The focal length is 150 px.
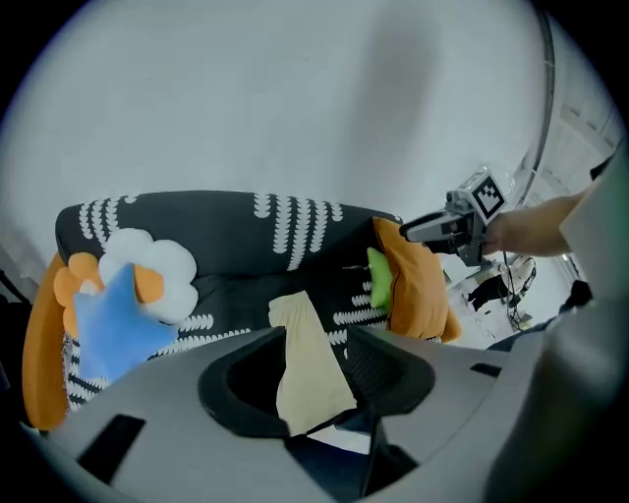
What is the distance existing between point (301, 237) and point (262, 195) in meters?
0.19

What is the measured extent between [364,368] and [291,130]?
0.47m

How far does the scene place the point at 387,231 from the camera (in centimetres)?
57.3

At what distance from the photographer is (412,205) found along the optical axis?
731 millimetres

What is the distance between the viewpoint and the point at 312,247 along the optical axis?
0.56 m

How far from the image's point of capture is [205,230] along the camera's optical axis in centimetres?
36.9

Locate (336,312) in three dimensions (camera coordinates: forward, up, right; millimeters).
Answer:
(556, -228, 85)

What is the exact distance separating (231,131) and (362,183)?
0.46m

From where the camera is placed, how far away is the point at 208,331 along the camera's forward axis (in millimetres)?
360

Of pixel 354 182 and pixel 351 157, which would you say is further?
pixel 354 182

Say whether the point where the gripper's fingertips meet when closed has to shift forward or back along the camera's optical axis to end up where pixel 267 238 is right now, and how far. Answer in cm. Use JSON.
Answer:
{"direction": "forward", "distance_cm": 35.9}

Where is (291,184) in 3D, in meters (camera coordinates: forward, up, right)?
(0.441, 0.224, -0.074)

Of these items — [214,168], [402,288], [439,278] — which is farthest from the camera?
[439,278]

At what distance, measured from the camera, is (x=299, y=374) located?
36.5cm

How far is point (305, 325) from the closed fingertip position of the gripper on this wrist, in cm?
40.7

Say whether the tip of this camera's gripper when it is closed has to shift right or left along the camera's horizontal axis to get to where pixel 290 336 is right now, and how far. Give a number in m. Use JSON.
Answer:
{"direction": "left", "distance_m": 0.085}

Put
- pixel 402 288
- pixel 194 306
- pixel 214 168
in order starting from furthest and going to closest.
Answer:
pixel 402 288 → pixel 194 306 → pixel 214 168

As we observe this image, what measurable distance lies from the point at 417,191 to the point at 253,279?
0.89 metres

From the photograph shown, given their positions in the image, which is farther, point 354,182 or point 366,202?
point 366,202

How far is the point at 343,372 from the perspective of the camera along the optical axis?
41.3 centimetres

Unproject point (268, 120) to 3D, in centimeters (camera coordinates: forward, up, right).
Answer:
(28.0, 32.8, -11.2)

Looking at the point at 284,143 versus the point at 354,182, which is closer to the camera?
the point at 284,143

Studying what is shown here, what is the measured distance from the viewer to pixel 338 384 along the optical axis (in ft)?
1.23

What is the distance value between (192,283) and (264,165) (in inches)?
17.42

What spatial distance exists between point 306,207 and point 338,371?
1.795 feet

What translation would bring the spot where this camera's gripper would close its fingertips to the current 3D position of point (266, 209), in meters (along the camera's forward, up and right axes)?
(0.313, 0.188, -0.152)

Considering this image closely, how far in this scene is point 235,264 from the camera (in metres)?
0.48
